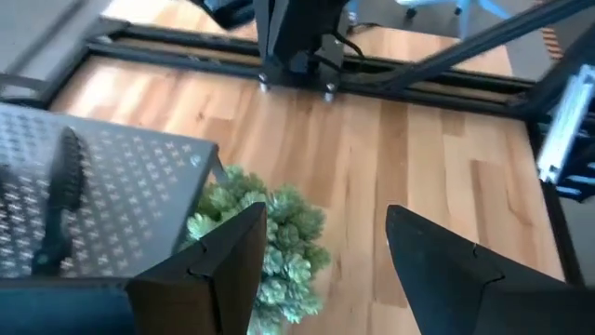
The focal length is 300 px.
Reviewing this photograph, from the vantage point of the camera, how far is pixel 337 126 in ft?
1.484

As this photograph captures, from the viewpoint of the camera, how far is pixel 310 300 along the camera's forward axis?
0.777 ft

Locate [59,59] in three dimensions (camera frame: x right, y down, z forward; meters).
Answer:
(-0.393, -0.182, 0.488)

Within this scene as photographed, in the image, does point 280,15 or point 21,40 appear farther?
point 21,40

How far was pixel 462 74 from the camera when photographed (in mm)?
487

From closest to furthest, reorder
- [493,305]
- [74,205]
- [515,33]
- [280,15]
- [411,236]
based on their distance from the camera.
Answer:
[493,305] < [411,236] < [280,15] < [74,205] < [515,33]

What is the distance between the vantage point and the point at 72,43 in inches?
19.86

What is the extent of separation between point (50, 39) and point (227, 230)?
641mm

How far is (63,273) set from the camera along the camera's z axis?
0.212m

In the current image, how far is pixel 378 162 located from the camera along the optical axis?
42.3 centimetres

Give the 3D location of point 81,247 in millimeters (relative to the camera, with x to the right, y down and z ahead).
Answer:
(-162, 58, 221)

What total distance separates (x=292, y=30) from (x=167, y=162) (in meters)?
0.162

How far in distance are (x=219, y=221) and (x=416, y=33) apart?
0.523 metres

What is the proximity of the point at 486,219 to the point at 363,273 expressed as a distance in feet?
0.587

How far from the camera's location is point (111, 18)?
0.539m

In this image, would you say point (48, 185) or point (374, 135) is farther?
point (374, 135)

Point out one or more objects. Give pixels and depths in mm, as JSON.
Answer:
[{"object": "black-handled knife", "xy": [57, 201], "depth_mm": 233}]

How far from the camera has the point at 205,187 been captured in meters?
0.254
